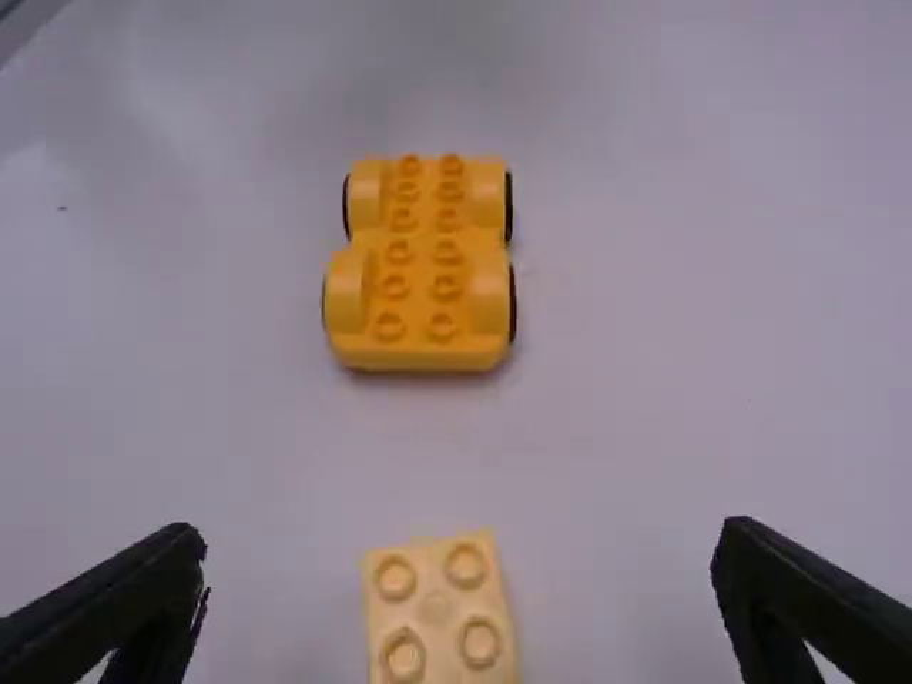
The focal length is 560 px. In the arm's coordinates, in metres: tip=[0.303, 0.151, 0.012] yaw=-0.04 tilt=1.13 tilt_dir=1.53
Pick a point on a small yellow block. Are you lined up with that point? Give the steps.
Small yellow block: pixel (443, 614)
Where the gripper would land if lowered vertically: (462, 610)
Gap right in the image ~ -0.004 m
Gap up in the image ~ 0.000 m
Image right, in the arm's axes = (cos(yaw), sin(yaw)) = (cos(-0.04), sin(-0.04)) = (0.999, -0.040)
Image up, in the arm's axes = (-sin(yaw), cos(yaw)) = (0.040, 0.999)
Move = gap right * image right + gap up * image up = -0.004 * (0.999, -0.040) + 0.000 * (0.040, 0.999) = (-0.004, 0.000) m
Goal = tip + move = (0.303, 0.151) + (-0.004, 0.000) = (0.299, 0.151) m
Distance to move = sqrt((-0.004)**2 + 0.000**2) = 0.004 m
Lined up (within 0.02 m)? 0.004 < 0.02, so yes
